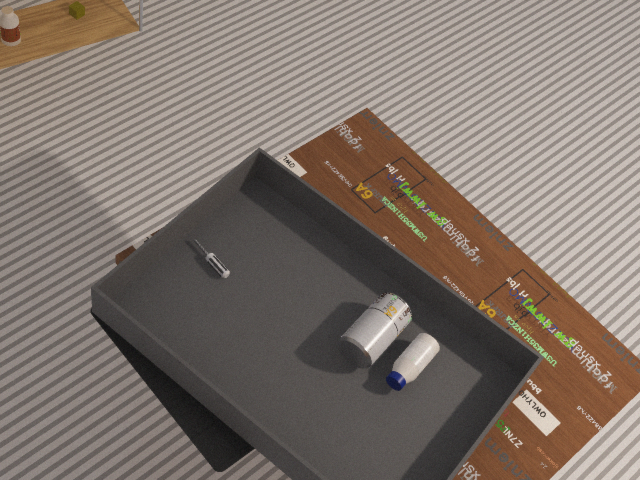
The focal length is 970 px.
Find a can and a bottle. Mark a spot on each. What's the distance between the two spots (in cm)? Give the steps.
Can: at (375, 330), depth ≈ 152.6 cm
Bottle: at (412, 361), depth ≈ 153.1 cm
Offset in the image plane ≈ 7.7 cm
Depth offset = 153.1 − 152.6 = 0.5 cm
Straight-line distance = √(offset in the image plane² + depth offset²) = √(7.7² + 0.5²) = 7.7 cm
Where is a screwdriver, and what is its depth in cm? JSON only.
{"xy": [214, 262], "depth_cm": 160.7}
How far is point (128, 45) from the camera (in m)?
2.75
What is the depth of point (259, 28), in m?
2.87
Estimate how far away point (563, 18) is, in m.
3.12
